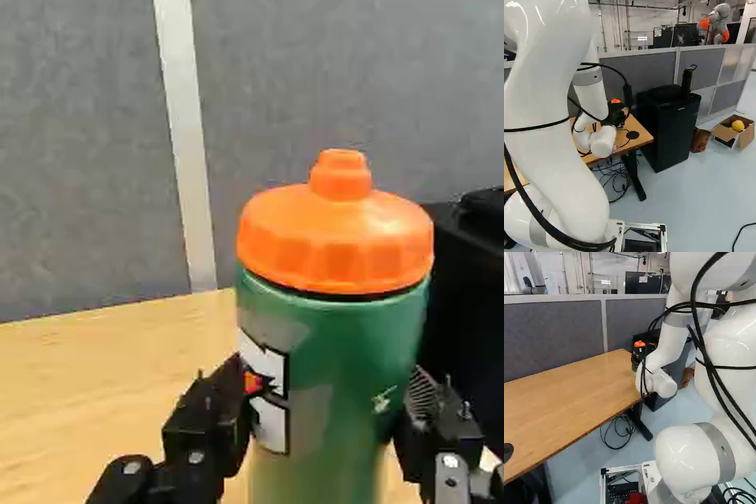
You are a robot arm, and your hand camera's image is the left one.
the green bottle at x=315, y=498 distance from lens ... 141 millimeters
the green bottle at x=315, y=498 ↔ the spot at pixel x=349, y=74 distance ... 574 millimeters
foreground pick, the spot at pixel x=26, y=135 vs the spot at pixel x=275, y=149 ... the spot at pixel x=26, y=135
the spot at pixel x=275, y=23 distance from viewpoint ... 529 millimeters
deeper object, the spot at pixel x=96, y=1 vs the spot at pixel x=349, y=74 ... the spot at pixel x=349, y=74
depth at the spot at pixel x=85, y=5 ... 476 millimeters
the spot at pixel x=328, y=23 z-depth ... 546 millimeters
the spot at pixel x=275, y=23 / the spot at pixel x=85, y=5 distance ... 216 millimeters
